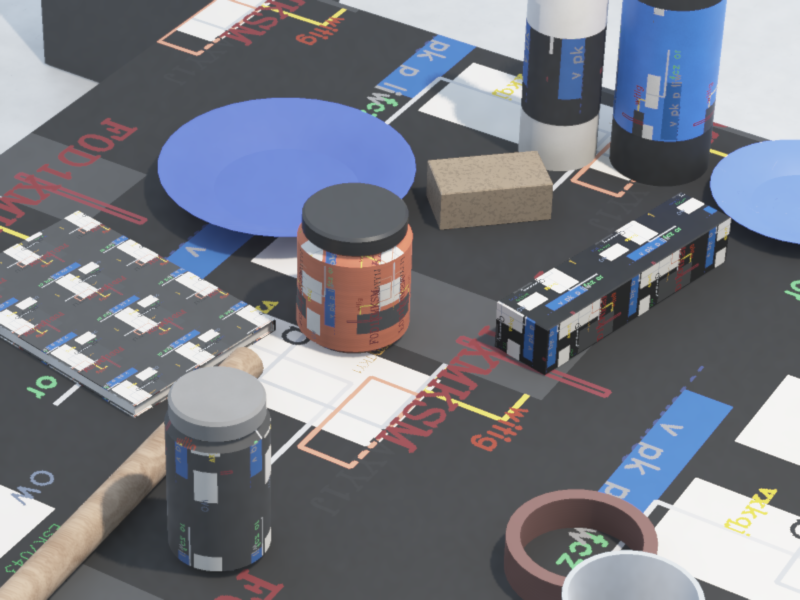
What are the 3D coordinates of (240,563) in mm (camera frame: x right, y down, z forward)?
(-97, 160, 1589)

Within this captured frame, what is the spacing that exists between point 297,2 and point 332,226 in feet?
1.603

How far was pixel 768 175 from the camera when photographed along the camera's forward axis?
1.971 meters

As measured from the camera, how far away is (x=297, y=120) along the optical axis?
6.558 feet

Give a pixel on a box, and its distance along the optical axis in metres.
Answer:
[611, 283], 1.791 metres

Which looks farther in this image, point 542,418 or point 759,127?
point 759,127

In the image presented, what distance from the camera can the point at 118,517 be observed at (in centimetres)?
161.4

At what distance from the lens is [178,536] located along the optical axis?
62.44 inches

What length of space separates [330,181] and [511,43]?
1777mm

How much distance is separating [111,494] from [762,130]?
2.048 metres

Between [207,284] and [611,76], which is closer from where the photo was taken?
[207,284]

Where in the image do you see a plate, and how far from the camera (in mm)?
(278, 161), 1972 mm

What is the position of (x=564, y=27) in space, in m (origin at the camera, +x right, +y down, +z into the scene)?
(0.120, -0.199, 1.906)

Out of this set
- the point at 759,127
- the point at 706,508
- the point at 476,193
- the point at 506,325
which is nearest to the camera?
the point at 706,508

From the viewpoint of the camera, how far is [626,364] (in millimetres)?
1781

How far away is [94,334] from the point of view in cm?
177.6

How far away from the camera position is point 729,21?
376.2 cm

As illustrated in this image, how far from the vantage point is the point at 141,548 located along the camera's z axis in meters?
1.613

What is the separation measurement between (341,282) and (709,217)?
0.950 feet
